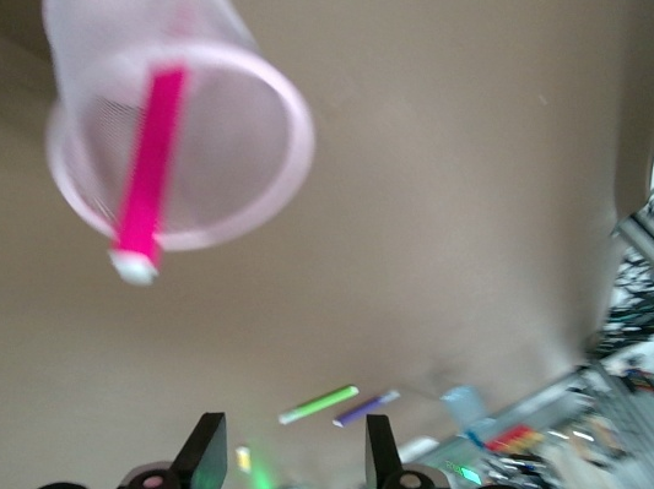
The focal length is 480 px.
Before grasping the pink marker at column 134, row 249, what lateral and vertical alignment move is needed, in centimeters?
6.2cm to the left and 6.5cm up

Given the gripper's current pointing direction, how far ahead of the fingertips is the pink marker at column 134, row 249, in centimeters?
~2.1cm

